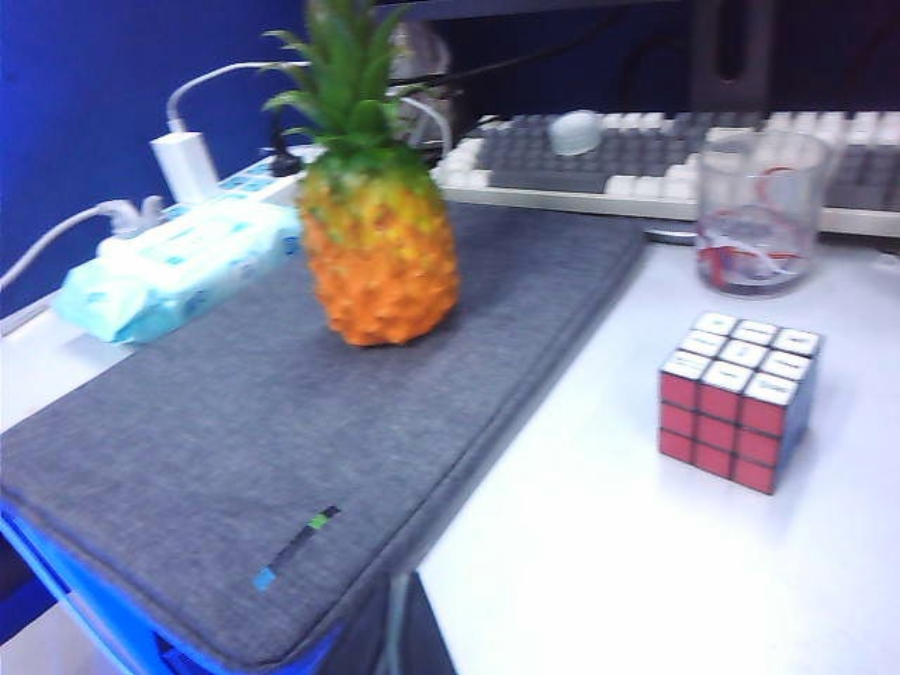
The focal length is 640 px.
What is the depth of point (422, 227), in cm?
38.7
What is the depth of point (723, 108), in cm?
58.0
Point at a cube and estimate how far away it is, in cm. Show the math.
Pixel: (738, 378)
Endpoints: (718, 475), (749, 321)
Size in the image = √((749 − 718)² + (475 − 321)²) = 157 px
Actual size ≈ 7.8 cm
Distance from the camera = focal length × actual size ÷ size in the image = 640 × 7.8 ÷ 157 = 31.8 cm
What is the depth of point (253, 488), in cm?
33.1
